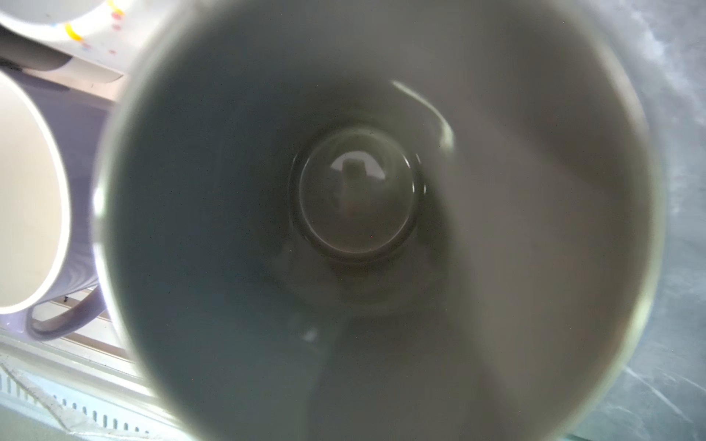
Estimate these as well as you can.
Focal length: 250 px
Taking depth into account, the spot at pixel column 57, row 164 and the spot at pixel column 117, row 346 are 19.9cm apart.
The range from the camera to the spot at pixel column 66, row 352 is 21.8cm.
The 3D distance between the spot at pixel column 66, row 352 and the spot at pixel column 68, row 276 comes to 21.2cm.
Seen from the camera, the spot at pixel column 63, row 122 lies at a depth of 8.8cm.
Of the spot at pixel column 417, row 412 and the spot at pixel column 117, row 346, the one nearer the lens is the spot at pixel column 417, row 412.
